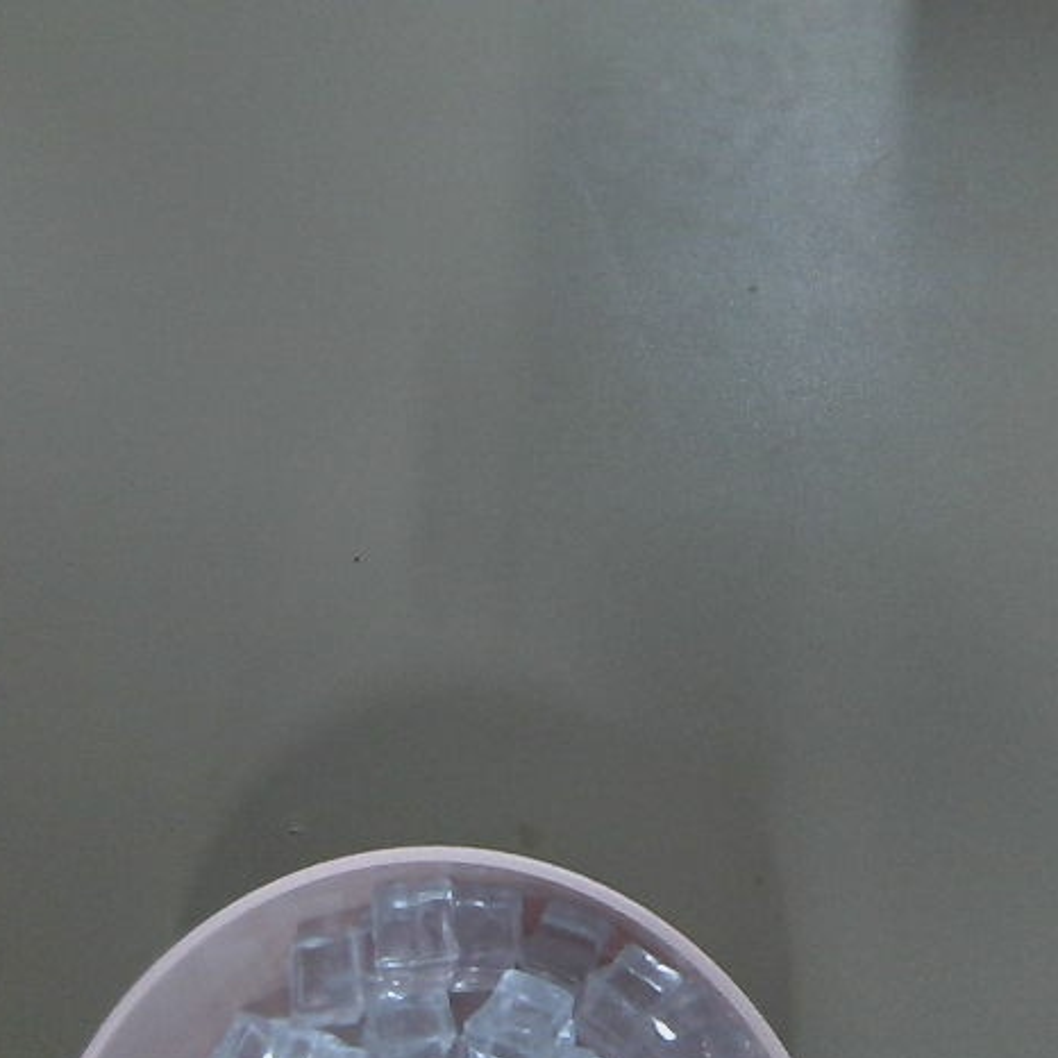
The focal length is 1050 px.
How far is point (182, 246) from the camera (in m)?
0.411
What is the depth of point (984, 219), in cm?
38.3
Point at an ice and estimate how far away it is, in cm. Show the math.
Position in the image: (484, 909)
Edges: (458, 937), (519, 938)
Size in pixels = √((519 − 458)² + (938 − 937)²) = 61 px
Physical size ≈ 1.7 cm
Distance = focal length × physical size ÷ size in pixels = 1050 × 1.7 ÷ 61 = 29.3 cm
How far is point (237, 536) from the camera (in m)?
0.384
